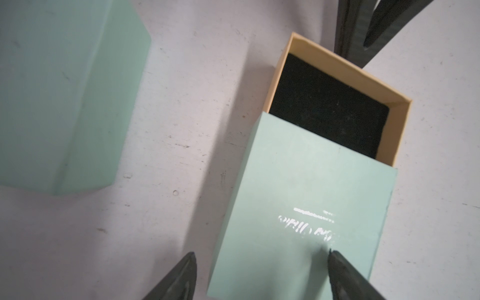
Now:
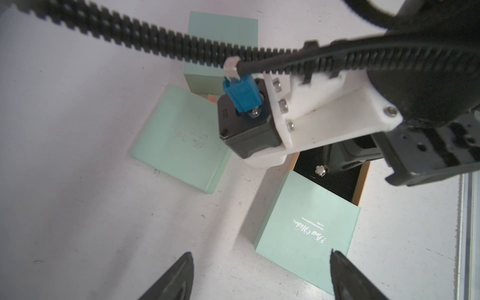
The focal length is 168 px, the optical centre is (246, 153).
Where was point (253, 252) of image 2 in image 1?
[213, 269]
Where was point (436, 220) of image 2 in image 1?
[478, 162]
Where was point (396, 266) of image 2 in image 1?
[425, 235]
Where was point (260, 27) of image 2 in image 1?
out of view
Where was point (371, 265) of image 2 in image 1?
[394, 242]
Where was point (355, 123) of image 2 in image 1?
moved
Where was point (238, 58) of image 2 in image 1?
moved
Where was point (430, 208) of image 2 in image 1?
[473, 147]
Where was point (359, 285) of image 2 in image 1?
on the gripper
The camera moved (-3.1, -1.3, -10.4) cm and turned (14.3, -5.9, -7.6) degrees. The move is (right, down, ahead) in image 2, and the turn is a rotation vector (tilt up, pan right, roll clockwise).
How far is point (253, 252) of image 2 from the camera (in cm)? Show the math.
In image 1: (213, 269)
Lens distortion: small, but non-square pixels can throw off triangulation
Estimated depth: about 20.0 cm
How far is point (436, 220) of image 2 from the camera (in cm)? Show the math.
In image 1: (478, 162)
Lens distortion: small
With the camera's turn undone = (478, 162) rotated by (-14.3, 5.9, 7.6) degrees = (553, 253)
Disparity in x = 553 - 436 = 117 px
Pixels from centre = 553 - 246 = 307 px
Depth = (focal length * move right - pixels from centre * move ahead) / disparity = (168 * (-3.1) - 307 * (-10.4)) / 117 = (-520.8 - (-3192.8)) / 117 = 2672 / 117 = 22.8 cm
